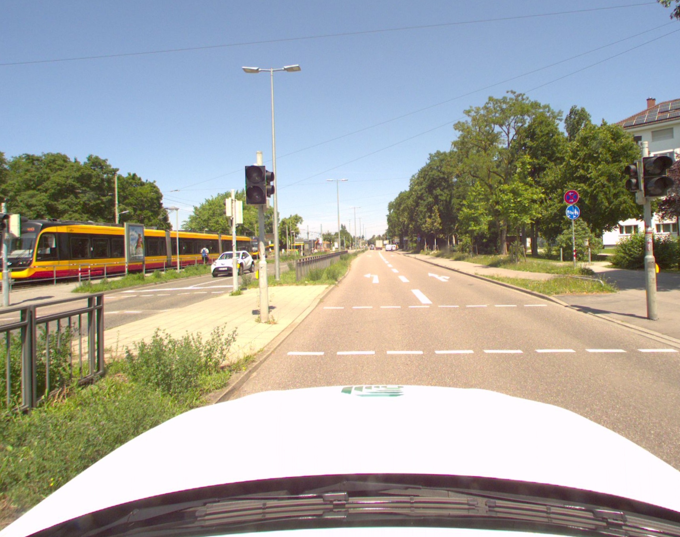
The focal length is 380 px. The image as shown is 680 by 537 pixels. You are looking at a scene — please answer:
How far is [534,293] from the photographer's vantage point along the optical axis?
423 inches

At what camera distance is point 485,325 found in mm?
7007

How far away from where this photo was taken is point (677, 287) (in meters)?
10.1

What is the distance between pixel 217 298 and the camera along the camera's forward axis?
12.1 m

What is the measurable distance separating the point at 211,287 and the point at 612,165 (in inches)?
1044

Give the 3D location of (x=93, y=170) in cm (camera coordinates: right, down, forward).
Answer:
(-3454, -1376, 5597)

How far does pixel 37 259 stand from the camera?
21.6 m

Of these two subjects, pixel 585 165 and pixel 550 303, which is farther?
pixel 585 165

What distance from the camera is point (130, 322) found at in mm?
8336

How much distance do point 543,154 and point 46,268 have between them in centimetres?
3980

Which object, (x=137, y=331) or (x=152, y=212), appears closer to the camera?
(x=137, y=331)

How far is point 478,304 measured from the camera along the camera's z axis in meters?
9.44

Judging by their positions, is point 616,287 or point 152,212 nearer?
point 616,287

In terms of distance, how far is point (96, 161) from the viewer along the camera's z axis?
2182 inches

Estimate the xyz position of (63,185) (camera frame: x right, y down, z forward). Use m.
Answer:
(-36.18, -10.87, 52.69)

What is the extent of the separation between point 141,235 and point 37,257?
19.3ft

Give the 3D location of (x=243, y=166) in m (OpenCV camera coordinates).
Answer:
(-1.75, -1.88, 7.11)

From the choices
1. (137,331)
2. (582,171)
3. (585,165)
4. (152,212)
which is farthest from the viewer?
(152,212)

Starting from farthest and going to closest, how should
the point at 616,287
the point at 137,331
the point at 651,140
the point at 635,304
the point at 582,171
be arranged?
the point at 651,140, the point at 582,171, the point at 616,287, the point at 635,304, the point at 137,331

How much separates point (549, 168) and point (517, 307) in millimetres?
33430

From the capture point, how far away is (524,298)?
10.1 meters

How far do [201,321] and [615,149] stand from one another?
2920 cm

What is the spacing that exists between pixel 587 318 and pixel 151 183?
265 feet
